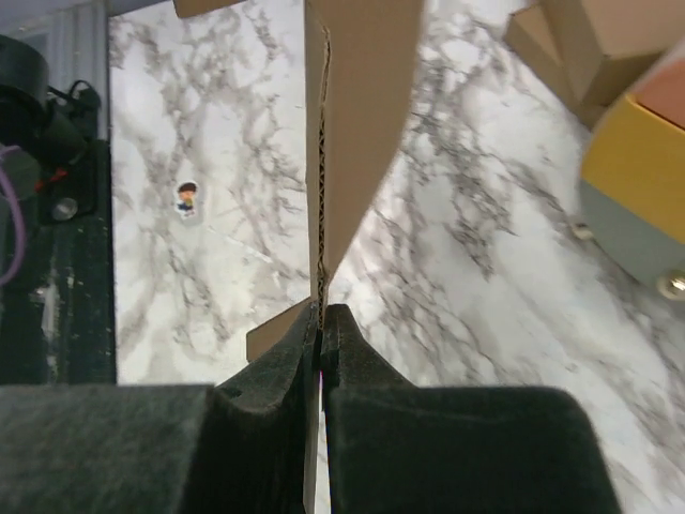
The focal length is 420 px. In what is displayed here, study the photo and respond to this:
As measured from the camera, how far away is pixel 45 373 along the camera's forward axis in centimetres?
42.5

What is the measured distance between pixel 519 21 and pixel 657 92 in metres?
0.296

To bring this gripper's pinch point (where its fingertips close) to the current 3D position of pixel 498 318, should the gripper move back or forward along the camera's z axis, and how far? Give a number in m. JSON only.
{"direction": "forward", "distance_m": 0.240}

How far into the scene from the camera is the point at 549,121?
18.15 inches

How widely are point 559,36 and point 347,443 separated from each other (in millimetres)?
540

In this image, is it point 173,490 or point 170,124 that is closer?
point 173,490

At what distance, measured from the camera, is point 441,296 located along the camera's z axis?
0.404 meters

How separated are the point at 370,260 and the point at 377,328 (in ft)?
0.227

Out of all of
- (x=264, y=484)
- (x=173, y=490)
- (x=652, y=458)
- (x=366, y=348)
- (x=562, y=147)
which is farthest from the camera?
(x=562, y=147)

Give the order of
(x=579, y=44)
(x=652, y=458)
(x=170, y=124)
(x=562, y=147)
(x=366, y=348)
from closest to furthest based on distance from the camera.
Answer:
(x=366, y=348)
(x=652, y=458)
(x=579, y=44)
(x=562, y=147)
(x=170, y=124)

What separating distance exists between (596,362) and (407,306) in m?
0.171

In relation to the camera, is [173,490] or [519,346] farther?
[519,346]

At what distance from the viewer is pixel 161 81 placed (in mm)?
564

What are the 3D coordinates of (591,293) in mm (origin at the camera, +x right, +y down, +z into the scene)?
(228, 32, 386)

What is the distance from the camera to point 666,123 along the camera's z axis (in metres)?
0.247

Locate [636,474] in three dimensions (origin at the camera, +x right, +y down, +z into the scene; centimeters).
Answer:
(23.1, 17.0, 32.9)

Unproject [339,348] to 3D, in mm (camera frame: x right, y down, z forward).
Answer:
(-1, 21, 100)

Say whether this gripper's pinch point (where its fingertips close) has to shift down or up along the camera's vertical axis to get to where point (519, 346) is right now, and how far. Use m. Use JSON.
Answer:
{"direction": "down", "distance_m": 0.060}

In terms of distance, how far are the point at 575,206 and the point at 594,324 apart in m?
0.121

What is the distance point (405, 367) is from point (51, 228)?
1.432 ft

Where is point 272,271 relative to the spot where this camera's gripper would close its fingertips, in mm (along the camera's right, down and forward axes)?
(-68, -5, 288)

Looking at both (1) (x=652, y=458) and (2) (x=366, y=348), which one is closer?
(2) (x=366, y=348)

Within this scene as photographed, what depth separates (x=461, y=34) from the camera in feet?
1.722

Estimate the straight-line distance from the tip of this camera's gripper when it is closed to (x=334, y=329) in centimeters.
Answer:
3.5

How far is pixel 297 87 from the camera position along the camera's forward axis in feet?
1.731

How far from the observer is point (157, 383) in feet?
1.400

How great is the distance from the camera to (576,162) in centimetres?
43.8
